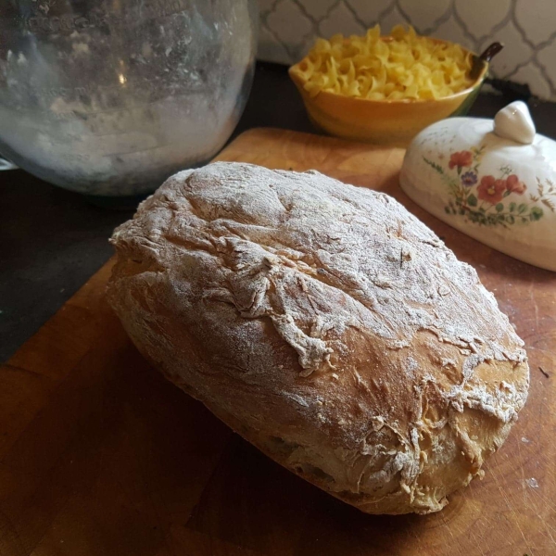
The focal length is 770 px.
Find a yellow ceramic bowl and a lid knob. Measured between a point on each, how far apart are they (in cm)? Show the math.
Yellow ceramic bowl: pixel (384, 111), depth ≈ 65.2 cm
Lid knob: pixel (515, 123), depth ≈ 56.5 cm
Difference in the image plane ≈ 8.9 cm
Depth difference = 65.2 − 56.5 = 8.7 cm
Straight-line distance = √(difference in the image plane² + depth difference²) = √(8.9² + 8.7²) = 12.4 cm
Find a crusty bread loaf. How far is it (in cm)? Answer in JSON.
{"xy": [323, 330], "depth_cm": 43.2}
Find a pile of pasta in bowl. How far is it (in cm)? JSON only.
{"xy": [385, 84], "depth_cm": 65.9}
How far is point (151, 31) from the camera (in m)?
0.53
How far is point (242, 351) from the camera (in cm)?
43.5
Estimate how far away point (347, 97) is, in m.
0.65
